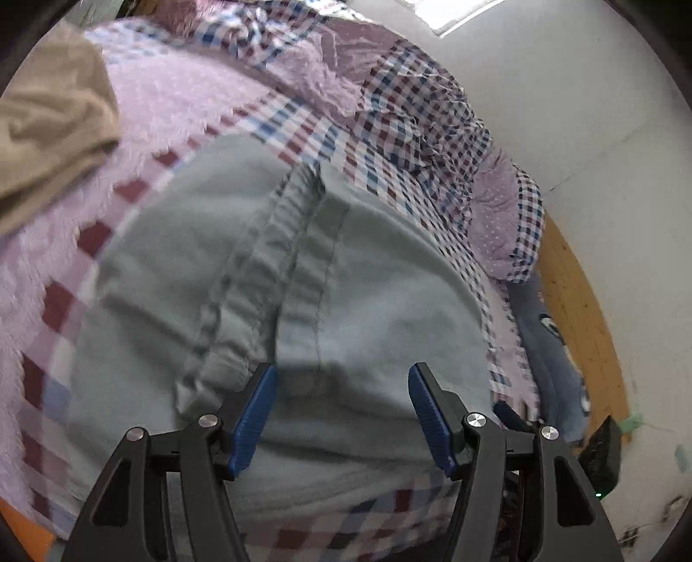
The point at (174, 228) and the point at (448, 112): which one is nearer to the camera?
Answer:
The point at (174, 228).
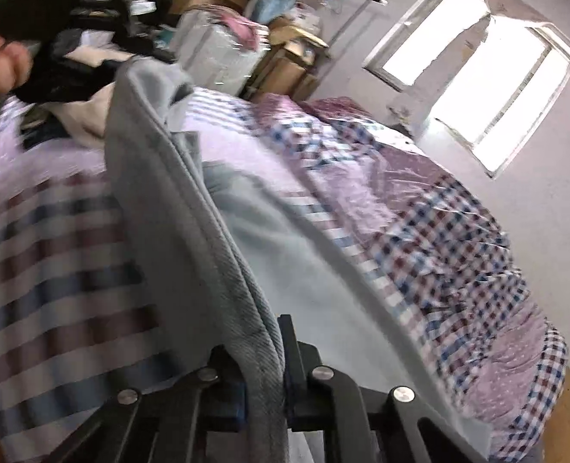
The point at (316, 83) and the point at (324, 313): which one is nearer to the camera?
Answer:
The point at (324, 313).
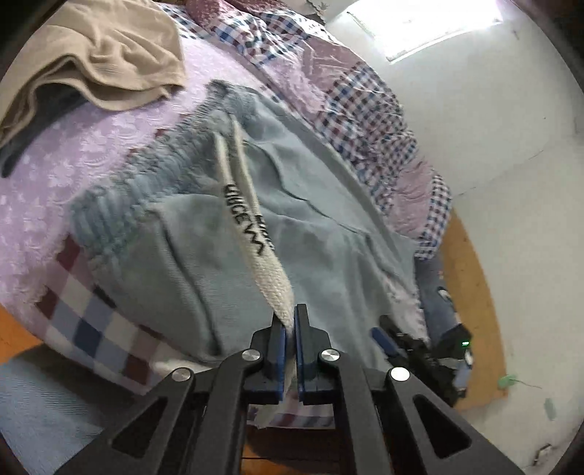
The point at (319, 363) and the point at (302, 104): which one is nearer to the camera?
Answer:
The point at (319, 363).
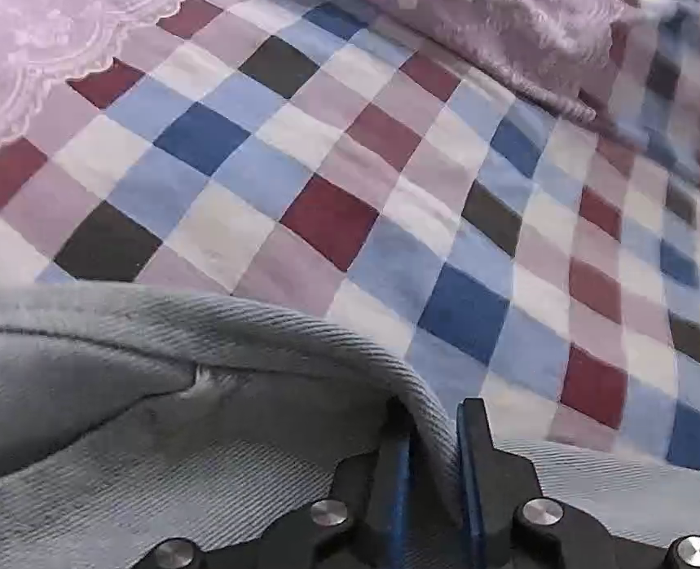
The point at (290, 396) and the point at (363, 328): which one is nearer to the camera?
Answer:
The point at (290, 396).
